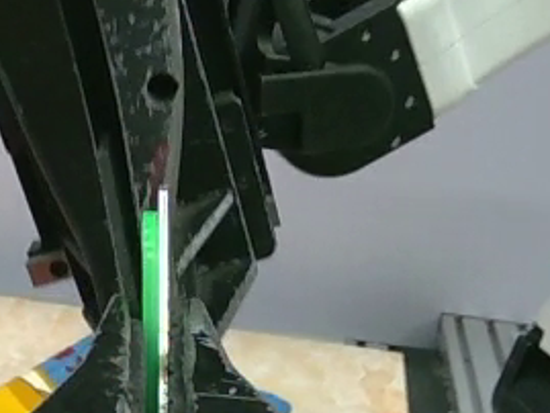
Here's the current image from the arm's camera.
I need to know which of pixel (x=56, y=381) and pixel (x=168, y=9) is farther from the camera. pixel (x=56, y=381)
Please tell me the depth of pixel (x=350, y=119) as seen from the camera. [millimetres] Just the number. 312
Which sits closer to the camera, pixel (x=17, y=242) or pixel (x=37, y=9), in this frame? pixel (x=37, y=9)
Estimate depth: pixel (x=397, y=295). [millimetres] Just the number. 819
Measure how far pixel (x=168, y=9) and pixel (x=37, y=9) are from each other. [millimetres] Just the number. 33
